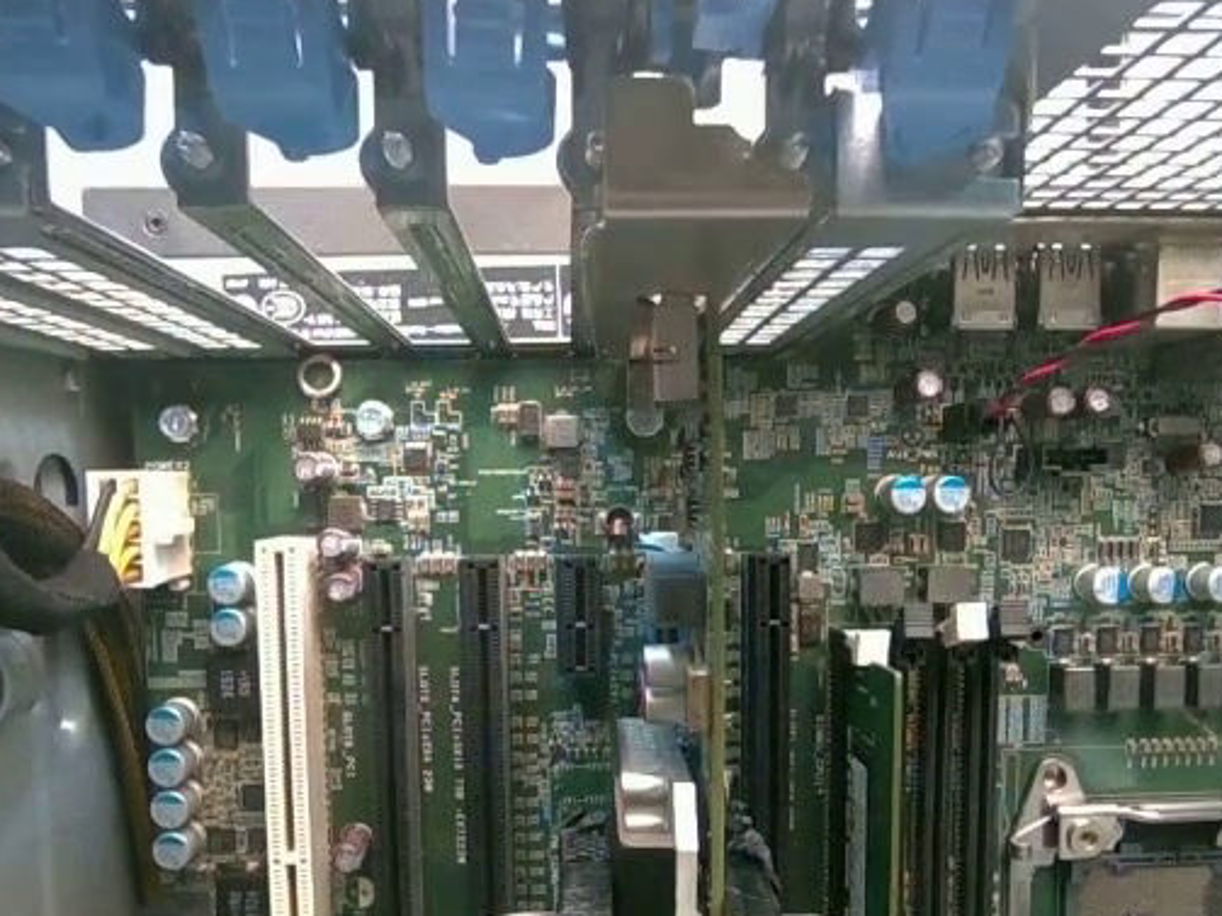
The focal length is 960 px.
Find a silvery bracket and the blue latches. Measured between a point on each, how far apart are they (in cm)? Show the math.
Silvery bracket: pixel (688, 200), depth ≈ 10.0 cm
Blue latches: pixel (249, 57), depth ≈ 8.3 cm
Gap across the image ≈ 4.1 cm
Depth gap = 10.0 - 8.3 = 1.7 cm
Total distance = √(gap across the image² + depth gap²) = √(4.1² + 1.7²) = 4.4 cm
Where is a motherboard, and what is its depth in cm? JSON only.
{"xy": [1006, 455], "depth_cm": 21.2}
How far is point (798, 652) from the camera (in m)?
0.214
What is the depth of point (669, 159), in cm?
9.9
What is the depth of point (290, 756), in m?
0.201
